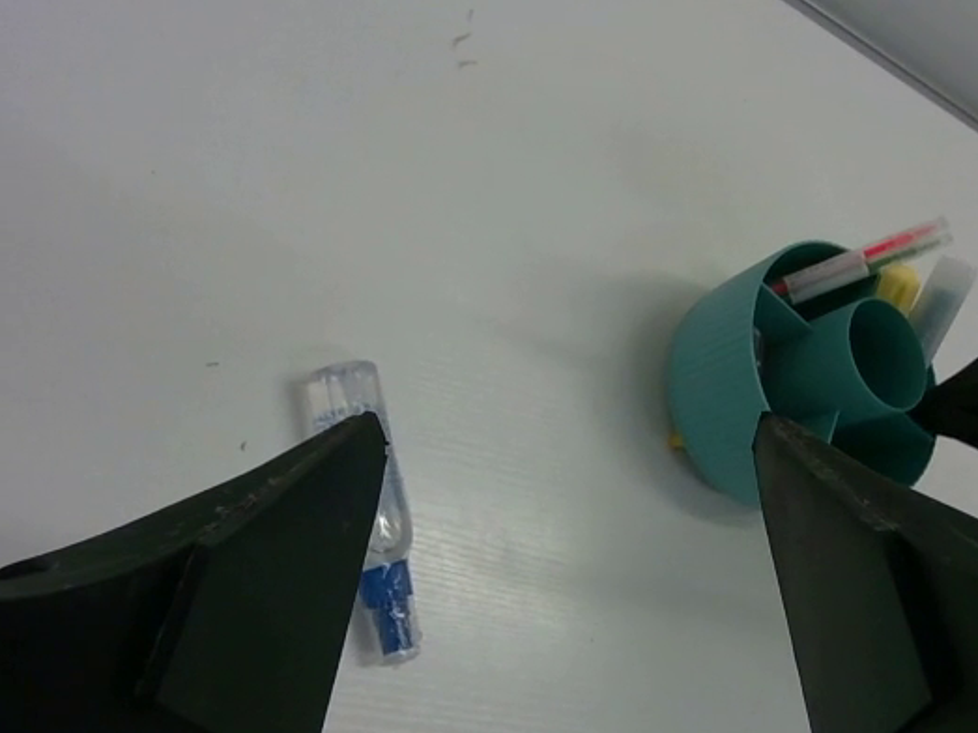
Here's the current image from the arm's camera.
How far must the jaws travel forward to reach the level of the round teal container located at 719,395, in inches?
5.6
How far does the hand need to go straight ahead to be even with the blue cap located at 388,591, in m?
0.038
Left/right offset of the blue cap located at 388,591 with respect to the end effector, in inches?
left by 3.3
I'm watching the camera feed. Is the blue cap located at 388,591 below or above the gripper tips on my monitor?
below
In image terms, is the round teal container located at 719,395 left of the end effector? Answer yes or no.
no
